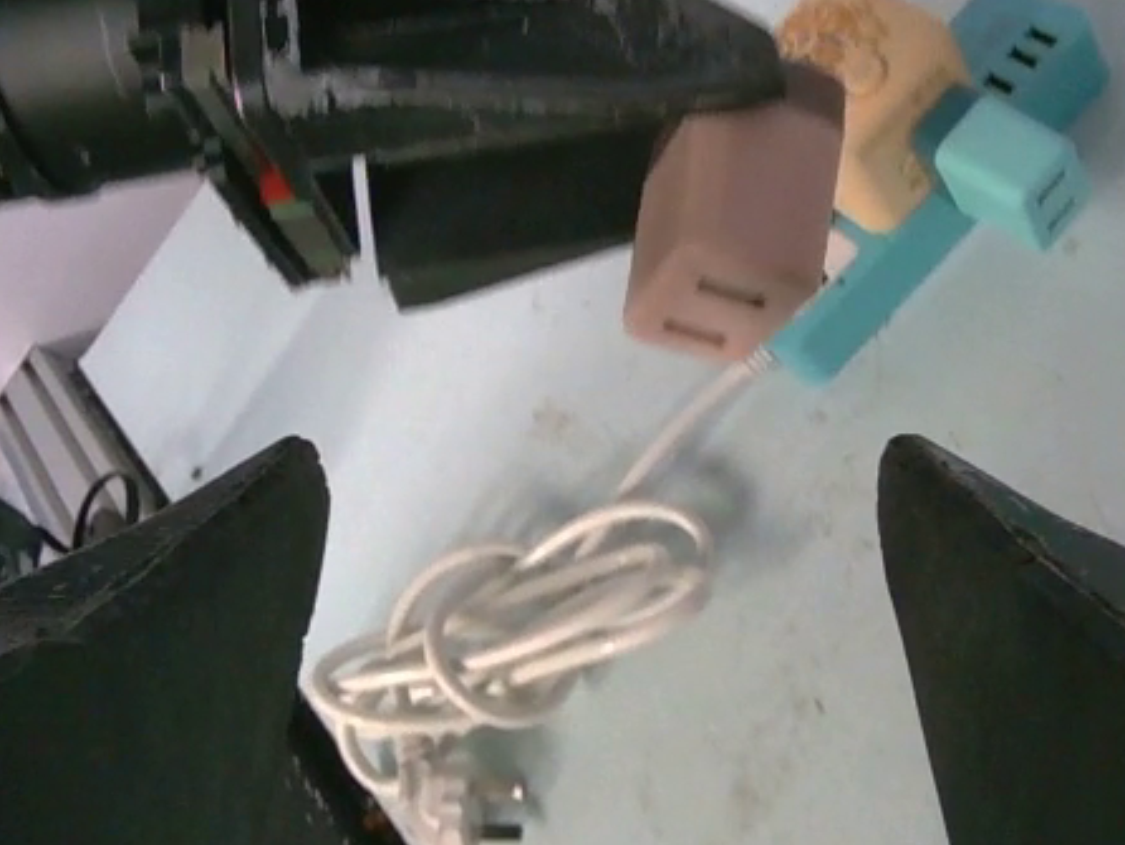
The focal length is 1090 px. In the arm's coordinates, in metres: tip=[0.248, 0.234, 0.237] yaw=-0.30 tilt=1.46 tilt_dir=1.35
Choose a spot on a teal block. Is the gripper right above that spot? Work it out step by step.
Teal block: pixel (1012, 172)
Where the gripper would land: (1052, 737)
Error right in the picture: about 0.038 m, after correcting for the viewing angle (in raw pixels, the point is left of the landing spot)
Error up in the picture: about 0.141 m
Picture right, in the arm's axes = (cos(yaw), sin(yaw)) = (cos(-0.30), sin(-0.30)) = (0.955, -0.296)
Picture up, in the arm's axes = (-sin(yaw), cos(yaw)) = (0.296, 0.955)
Move = error right * picture right + error up * picture up = 0.038 * (0.955, -0.296) + 0.141 * (0.296, 0.955) = (0.078, 0.123) m
Goal = tip + move = (0.248, 0.234) + (0.078, 0.123) = (0.326, 0.357) m
Length of the move = sqrt(0.078^2 + 0.123^2) = 0.146 m
Lined up (within 0.02 m)? 0.146 >= 0.02, so no
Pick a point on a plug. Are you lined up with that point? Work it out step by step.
Plug: pixel (871, 39)
Where the gripper would land: (1052, 737)
Error right in the picture: about 0.011 m, after correcting for the viewing angle (in raw pixels, the point is left of the landing spot)
Error up in the picture: about 0.190 m
Picture right, in the arm's axes = (cos(yaw), sin(yaw)) = (cos(-0.30), sin(-0.30)) = (0.955, -0.296)
Picture up, in the arm's axes = (-sin(yaw), cos(yaw)) = (0.296, 0.955)
Move = error right * picture right + error up * picture up = 0.011 * (0.955, -0.296) + 0.190 * (0.296, 0.955) = (0.067, 0.178) m
Goal = tip + move = (0.248, 0.234) + (0.067, 0.178) = (0.315, 0.412) m
Length of the move = sqrt(0.067^2 + 0.178^2) = 0.190 m
Lined up (within 0.02 m)? 0.190 >= 0.02, so no
